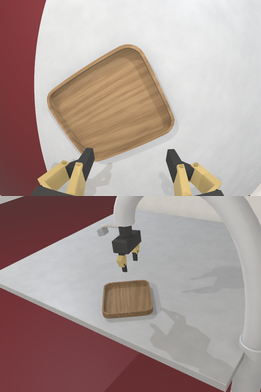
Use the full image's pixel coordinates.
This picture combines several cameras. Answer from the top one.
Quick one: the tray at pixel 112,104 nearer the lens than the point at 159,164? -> yes
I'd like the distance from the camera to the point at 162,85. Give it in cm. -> approximately 24.2cm
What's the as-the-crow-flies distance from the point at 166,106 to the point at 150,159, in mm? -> approximately 146mm
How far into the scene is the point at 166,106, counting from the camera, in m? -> approximately 0.232m
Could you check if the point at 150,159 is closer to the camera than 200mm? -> no
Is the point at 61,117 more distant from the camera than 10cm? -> yes
